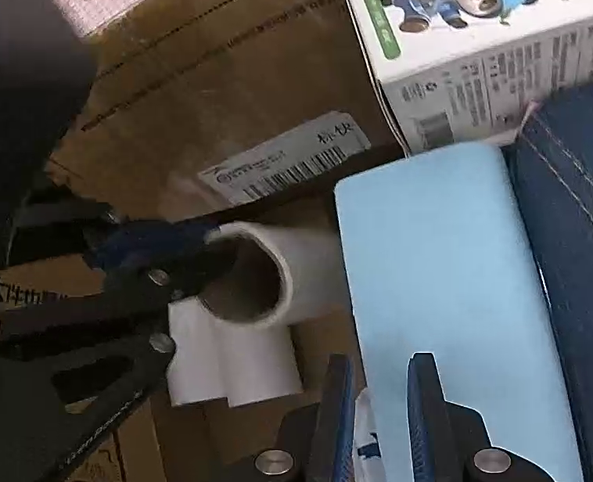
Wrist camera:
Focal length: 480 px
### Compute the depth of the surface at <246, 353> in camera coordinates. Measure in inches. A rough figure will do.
about 10 inches

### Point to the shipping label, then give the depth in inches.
<285, 168>, 9 inches

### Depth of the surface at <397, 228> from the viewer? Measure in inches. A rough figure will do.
about 5 inches

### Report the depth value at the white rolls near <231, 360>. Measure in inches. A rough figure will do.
about 10 inches

